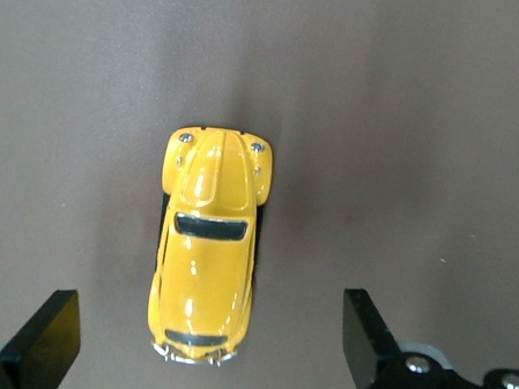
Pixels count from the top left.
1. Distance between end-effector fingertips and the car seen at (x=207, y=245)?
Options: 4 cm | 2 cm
2 cm
